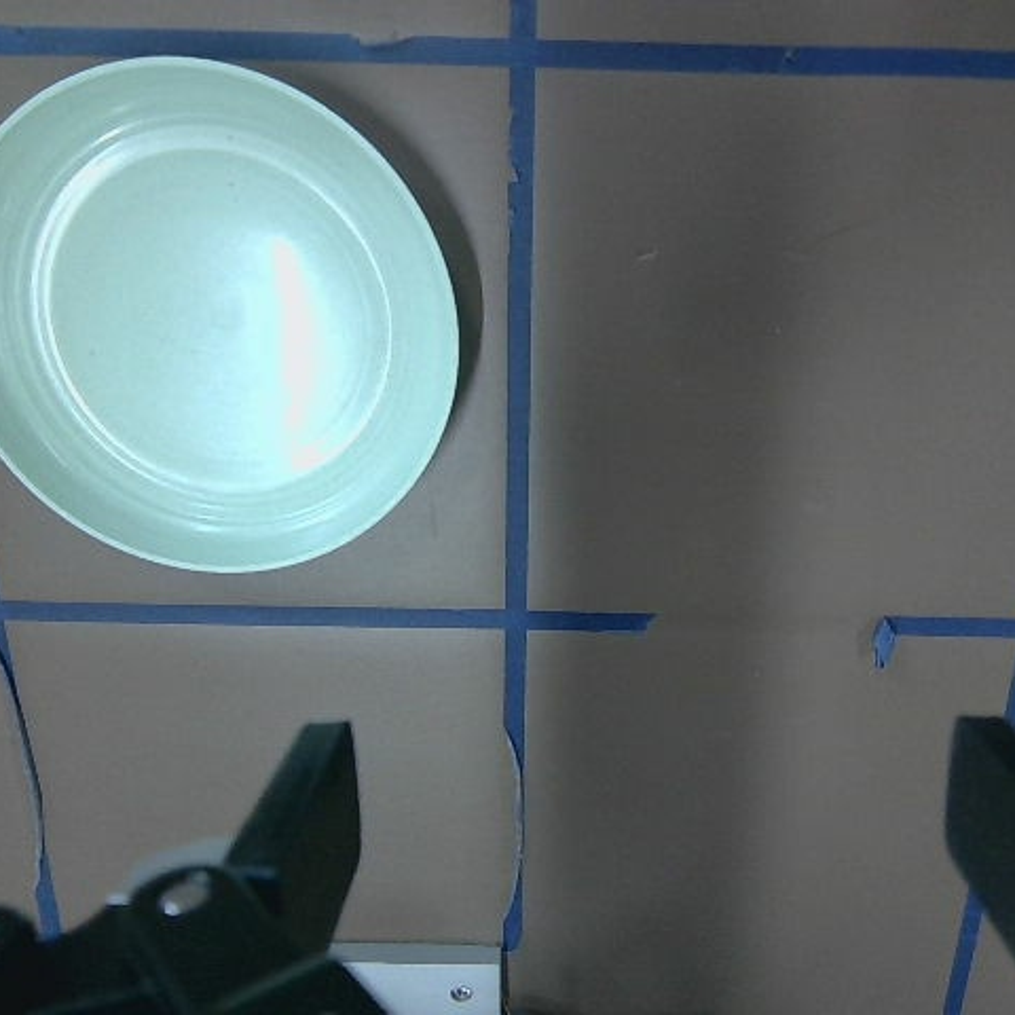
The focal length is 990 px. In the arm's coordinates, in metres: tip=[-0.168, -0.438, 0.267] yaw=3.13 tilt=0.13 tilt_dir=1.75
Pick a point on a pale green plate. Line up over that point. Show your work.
Pale green plate: at (204, 333)
Going straight down, the gripper lands at: (603, 387)
Offset right in the image ≈ -0.162 m
Offset up in the image ≈ 0.028 m
Image right, in the arm's axes = (cos(yaw), sin(yaw)) = (cos(3.13), sin(3.13)) = (-1.000, 0.012)
Image up, in the arm's axes = (-sin(yaw), cos(yaw)) = (-0.012, -1.000)
Move = offset right × image right + offset up × image up = -0.162 × (-1.000, 0.012) + 0.028 × (-0.012, -1.000) = (0.162, -0.030) m
Goal = tip + move = (-0.168, -0.438) + (0.162, -0.030) = (-0.006, -0.468) m
Length of the move = √(0.162² + (-0.030)²) = 0.165 m
Lined up before the move (within 0.02 m)? 0.165 ≥ 0.02, so no
